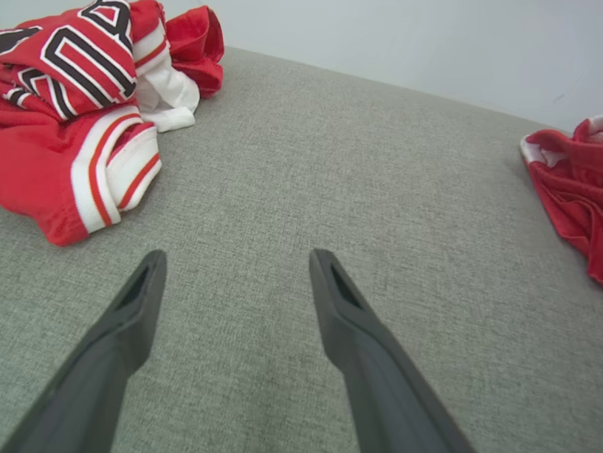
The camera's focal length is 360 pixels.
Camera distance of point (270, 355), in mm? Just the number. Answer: 148
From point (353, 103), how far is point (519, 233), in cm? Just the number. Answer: 17.2
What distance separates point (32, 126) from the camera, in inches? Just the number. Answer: 6.3
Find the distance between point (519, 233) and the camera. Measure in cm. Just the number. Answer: 23.6
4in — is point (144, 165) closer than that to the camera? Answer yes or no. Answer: no
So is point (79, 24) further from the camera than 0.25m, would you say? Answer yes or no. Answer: no
